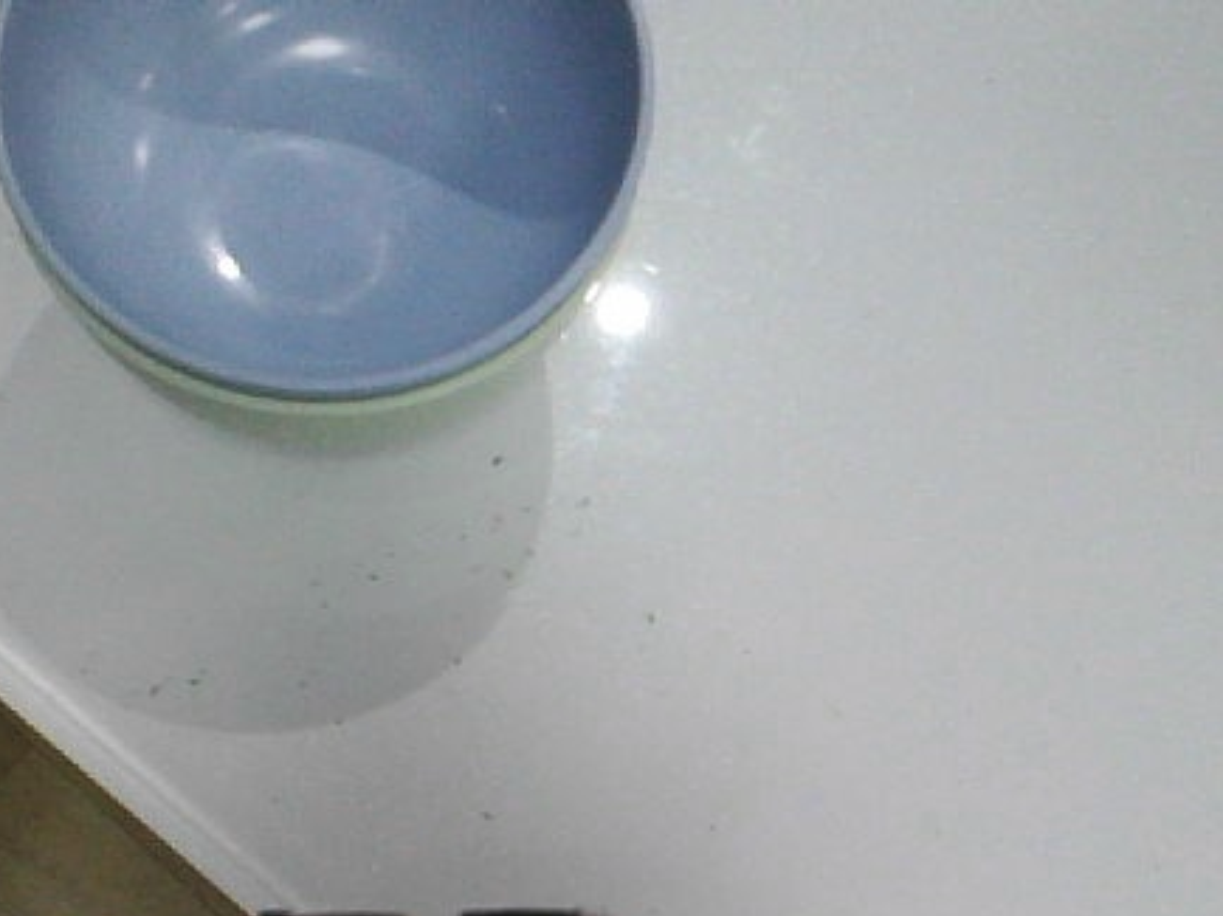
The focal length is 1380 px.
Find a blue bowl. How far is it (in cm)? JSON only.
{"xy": [294, 198], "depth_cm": 33.6}
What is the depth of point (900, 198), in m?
0.364
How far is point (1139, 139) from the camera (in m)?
0.373
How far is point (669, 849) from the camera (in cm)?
30.9
